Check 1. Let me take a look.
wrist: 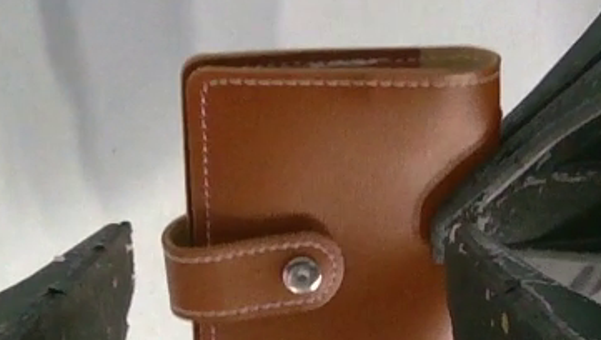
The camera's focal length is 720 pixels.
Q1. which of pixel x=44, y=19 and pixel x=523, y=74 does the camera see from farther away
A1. Pixel x=523, y=74 is further.

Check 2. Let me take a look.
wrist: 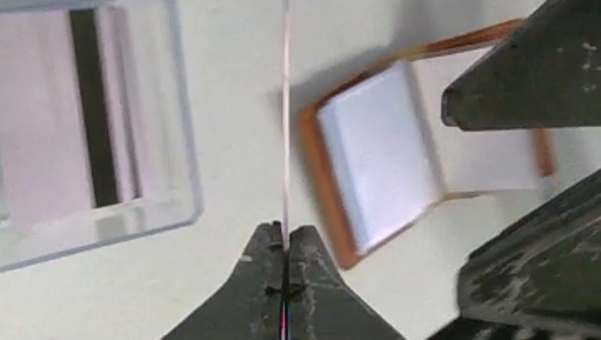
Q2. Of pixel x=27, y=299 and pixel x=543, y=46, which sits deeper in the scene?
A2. Pixel x=27, y=299 is deeper.

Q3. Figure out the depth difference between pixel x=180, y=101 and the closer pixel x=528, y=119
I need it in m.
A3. 0.131 m farther.

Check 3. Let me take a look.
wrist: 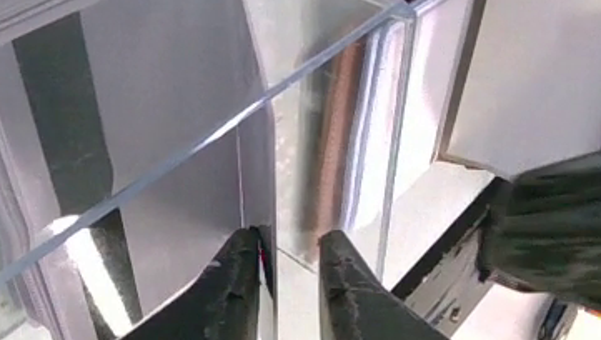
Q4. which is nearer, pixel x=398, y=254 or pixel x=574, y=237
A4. Pixel x=574, y=237, it seems.

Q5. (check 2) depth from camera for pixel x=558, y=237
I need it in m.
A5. Roughly 0.137 m.

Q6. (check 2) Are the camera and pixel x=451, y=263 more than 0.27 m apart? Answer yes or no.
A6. yes

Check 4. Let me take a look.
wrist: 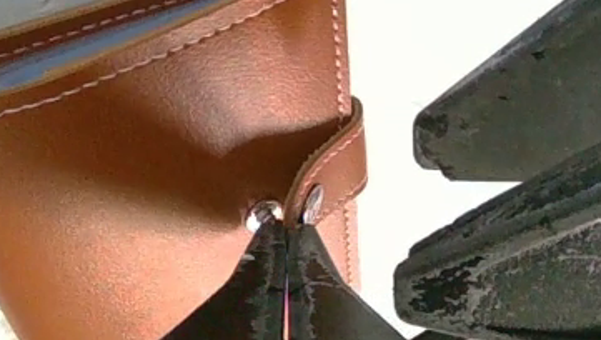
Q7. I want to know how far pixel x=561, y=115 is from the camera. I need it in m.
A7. I'd estimate 0.119 m.

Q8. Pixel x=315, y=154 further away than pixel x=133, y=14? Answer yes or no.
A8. yes

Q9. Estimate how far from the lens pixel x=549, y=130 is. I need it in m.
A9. Somewhere near 0.121 m.

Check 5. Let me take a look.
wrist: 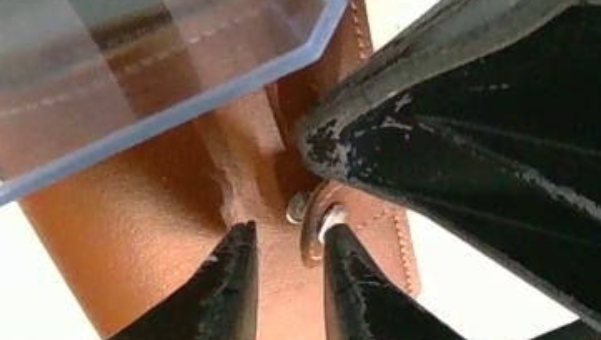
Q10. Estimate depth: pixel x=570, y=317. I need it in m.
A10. Maybe 0.267 m.

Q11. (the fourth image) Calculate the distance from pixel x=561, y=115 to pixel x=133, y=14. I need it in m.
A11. About 0.076 m, straight-line.

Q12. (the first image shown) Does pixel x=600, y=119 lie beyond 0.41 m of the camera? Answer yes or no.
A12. no

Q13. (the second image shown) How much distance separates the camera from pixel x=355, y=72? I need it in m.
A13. I'd say 0.408 m.

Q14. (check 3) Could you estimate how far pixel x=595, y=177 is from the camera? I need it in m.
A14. Roughly 0.097 m from the viewpoint.

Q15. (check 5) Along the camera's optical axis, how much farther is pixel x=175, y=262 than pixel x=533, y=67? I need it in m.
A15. About 0.059 m.

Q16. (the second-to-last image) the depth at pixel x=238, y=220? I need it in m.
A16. About 0.150 m.

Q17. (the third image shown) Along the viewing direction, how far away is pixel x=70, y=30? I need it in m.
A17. Close to 0.135 m.

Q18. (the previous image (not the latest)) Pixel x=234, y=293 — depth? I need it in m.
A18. Maybe 0.105 m.

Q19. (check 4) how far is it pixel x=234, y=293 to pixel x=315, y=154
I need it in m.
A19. I get 0.051 m.

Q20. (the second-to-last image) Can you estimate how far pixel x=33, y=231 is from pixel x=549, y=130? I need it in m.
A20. Approximately 0.091 m.

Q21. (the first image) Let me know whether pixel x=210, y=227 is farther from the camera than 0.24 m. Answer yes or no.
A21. no

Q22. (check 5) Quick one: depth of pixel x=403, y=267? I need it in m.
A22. I'd say 0.205 m.

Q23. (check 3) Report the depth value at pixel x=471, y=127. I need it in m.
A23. The camera is 0.306 m from pixel x=471, y=127.

